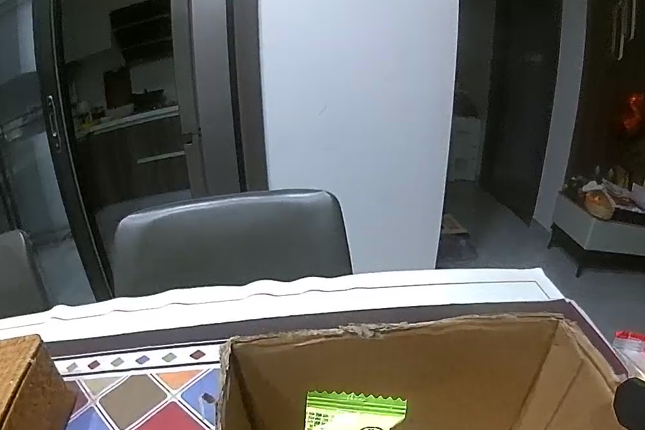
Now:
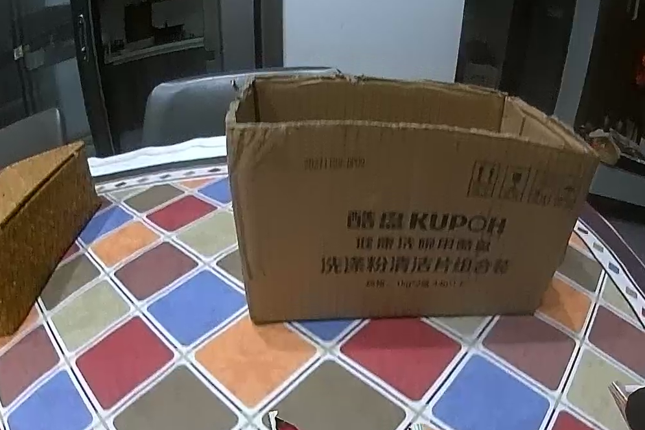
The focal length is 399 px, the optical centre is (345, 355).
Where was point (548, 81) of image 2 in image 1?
[532, 132]
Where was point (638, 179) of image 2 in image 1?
[632, 229]
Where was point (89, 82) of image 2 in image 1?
[63, 171]
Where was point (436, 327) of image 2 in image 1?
out of view
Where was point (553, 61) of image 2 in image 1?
[539, 111]
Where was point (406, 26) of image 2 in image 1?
[395, 102]
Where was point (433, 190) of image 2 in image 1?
out of view
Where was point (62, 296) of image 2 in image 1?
out of view
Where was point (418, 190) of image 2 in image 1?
out of view
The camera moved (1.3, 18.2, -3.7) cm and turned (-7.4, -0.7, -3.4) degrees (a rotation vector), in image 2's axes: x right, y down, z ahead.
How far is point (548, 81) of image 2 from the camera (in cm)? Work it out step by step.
Same point in image 1: (532, 132)
Lens distortion: too large to triangulate
Depth ≈ 201.6 cm
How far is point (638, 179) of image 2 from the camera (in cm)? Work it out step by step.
Same point in image 1: (632, 229)
Lens distortion: too large to triangulate
Depth ≈ 169.9 cm
